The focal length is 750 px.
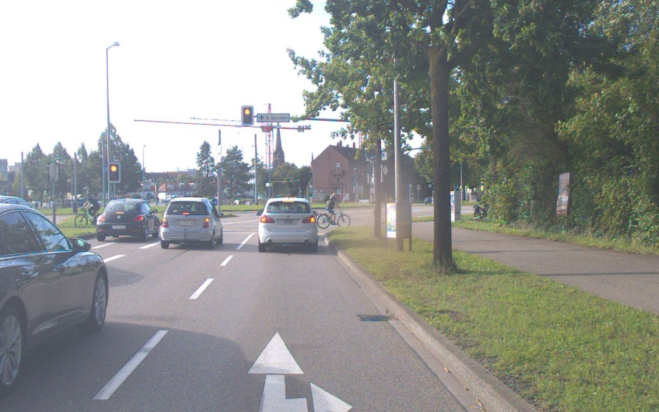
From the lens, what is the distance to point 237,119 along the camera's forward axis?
3922 cm

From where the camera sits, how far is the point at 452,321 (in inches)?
343

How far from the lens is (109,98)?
138 feet

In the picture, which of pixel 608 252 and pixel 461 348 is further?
pixel 608 252

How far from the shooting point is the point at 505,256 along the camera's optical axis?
17.3 metres

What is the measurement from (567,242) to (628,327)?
1229 centimetres

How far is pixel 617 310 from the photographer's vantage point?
31.2ft

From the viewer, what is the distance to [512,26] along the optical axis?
11129 millimetres

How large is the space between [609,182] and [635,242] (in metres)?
1.86

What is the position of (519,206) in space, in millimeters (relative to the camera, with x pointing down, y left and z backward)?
(22, -6590, -26300)

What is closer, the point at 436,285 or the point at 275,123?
the point at 436,285

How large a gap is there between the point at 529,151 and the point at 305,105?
7.66 meters

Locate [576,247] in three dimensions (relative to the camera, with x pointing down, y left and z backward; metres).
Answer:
(0.97, -6.04, -18.63)

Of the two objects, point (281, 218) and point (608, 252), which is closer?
point (608, 252)

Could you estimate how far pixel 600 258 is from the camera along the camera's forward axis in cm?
1581

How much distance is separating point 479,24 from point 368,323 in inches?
248

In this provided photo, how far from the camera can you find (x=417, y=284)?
12330 millimetres

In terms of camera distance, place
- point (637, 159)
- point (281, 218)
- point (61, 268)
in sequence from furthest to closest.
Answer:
point (281, 218) → point (637, 159) → point (61, 268)

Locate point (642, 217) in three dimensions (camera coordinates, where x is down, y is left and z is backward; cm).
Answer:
(25, -694, -1697)

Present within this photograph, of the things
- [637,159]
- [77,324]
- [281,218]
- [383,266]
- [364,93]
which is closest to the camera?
[77,324]

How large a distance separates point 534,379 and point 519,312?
13.2 feet

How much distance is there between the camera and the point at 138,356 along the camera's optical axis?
7.44 meters

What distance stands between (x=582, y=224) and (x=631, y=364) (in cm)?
1506
